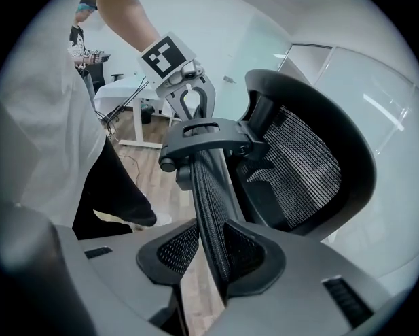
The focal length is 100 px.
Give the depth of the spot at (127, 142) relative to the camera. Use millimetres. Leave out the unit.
1048

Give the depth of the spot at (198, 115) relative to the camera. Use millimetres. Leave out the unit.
229

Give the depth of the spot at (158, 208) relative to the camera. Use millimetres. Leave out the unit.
798

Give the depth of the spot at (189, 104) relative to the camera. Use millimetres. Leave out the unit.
1470

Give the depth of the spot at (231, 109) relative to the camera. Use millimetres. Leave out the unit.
1785

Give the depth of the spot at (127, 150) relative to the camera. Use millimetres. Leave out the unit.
1022

